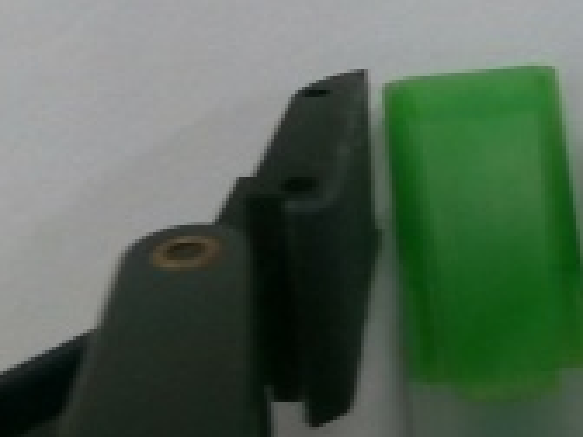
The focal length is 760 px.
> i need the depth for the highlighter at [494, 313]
Roughly 9.0 cm from the viewpoint.
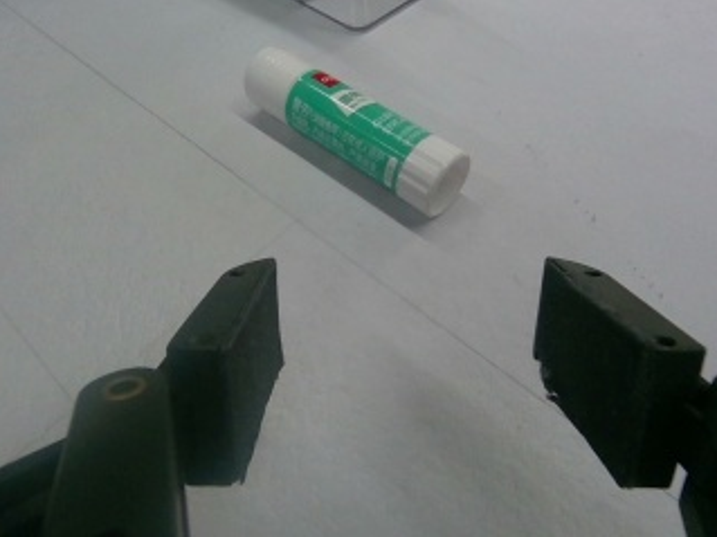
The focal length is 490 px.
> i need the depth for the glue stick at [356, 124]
Roughly 17.4 cm from the viewpoint.
